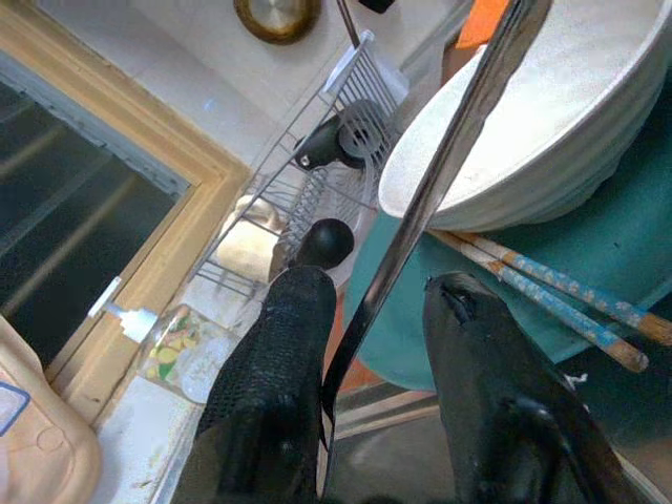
What's the depth to the thin metal rod seen at (410,228)?
(A) 8 cm
(B) 15 cm
-> A
What's the depth to the white bowl seen at (546,117)?
(A) 12 cm
(B) 26 cm
-> B
What's the depth to point (487,338)?
(A) 7 cm
(B) 1 cm
(C) 2 cm
(D) 4 cm
-> A
